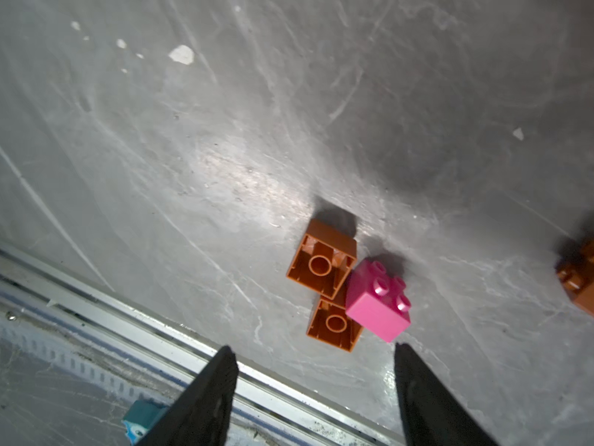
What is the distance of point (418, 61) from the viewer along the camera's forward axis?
115 mm

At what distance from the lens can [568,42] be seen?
0.102 m

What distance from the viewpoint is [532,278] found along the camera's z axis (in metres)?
0.144

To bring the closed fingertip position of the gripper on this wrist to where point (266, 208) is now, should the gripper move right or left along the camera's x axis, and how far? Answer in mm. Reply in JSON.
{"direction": "left", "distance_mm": 27}

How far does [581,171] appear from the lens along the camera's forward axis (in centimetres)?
11.9

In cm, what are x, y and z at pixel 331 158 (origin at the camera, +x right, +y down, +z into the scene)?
(2.0, -3.4, 14.1)

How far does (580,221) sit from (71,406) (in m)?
0.493

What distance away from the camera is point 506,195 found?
0.426ft

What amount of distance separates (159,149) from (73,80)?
2.40 inches

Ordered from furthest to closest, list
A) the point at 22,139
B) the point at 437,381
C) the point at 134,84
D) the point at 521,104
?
1. the point at 22,139
2. the point at 134,84
3. the point at 521,104
4. the point at 437,381

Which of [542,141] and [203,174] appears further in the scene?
[203,174]

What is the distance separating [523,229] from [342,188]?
0.334ft

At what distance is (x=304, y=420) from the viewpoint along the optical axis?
0.764 feet

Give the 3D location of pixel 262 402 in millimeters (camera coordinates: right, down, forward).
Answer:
(-31, 155, 236)

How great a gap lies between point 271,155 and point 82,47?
0.122m

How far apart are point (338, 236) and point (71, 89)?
0.184 m

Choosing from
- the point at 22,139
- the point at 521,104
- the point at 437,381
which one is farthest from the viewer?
the point at 22,139

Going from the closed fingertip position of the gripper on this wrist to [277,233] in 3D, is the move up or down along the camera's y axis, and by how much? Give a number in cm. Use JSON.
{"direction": "up", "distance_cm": 4.3}

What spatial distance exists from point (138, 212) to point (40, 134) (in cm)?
7.8

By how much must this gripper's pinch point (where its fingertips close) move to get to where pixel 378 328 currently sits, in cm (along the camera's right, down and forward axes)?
(3.9, 0.7, 4.7)

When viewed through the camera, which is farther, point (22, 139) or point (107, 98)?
point (22, 139)

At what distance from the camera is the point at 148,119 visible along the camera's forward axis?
154mm

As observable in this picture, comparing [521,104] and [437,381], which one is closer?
[437,381]

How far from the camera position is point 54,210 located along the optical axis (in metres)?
0.197

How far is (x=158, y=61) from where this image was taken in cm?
13.9

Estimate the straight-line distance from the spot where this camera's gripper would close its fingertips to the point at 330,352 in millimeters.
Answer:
114

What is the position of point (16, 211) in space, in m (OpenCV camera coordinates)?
(-0.222, -0.009, 0.205)
